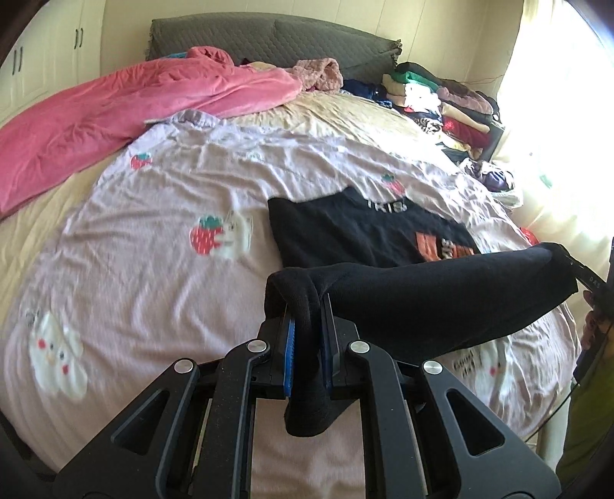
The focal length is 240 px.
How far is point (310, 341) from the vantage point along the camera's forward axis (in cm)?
10.1

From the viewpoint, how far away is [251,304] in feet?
0.81

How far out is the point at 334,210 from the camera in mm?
373

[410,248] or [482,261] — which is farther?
[410,248]

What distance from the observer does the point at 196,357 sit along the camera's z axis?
18.6 cm

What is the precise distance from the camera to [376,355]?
0.227 ft

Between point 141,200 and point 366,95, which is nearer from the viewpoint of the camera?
point 141,200

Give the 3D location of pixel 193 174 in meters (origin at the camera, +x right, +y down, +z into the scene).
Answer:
(-0.209, -0.130, 0.388)

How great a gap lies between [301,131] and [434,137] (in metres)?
1.27

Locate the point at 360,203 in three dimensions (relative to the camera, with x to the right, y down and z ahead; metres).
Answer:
(0.095, -0.073, 0.405)

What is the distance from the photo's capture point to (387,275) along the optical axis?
13.7 centimetres

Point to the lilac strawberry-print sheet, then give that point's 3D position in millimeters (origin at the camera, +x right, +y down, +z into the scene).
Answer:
(172, 200), at (-216, -72, 333)

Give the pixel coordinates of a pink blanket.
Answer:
[115,115]

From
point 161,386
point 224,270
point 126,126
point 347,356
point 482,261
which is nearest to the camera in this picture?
point 161,386

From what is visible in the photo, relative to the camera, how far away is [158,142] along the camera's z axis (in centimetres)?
48.4

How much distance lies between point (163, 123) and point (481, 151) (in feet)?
6.92

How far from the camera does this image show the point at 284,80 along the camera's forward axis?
0.89 m

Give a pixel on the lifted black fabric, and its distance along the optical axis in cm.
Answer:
[422, 295], 13.0 cm

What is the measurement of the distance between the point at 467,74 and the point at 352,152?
8.534 ft

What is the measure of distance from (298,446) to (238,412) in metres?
0.17
